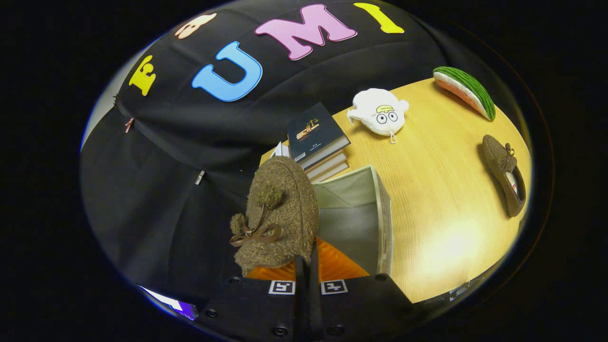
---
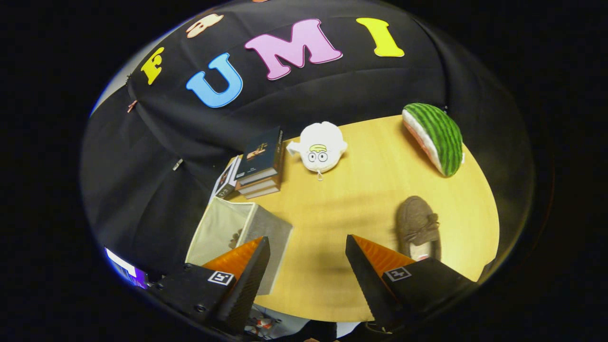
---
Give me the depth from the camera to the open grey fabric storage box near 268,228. ~33.8 cm.
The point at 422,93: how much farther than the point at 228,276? ~48.0 cm.
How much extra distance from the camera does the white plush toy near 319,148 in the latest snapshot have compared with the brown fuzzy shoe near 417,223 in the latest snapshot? ~22.5 cm.
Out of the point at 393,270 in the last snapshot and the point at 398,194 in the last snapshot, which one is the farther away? The point at 398,194 in the last snapshot.
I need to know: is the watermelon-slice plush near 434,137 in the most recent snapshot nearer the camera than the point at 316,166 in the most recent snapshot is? Yes.
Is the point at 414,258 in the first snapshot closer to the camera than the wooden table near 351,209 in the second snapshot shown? Yes.
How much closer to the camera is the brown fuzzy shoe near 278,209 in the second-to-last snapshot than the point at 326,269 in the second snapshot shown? 17.9 cm.
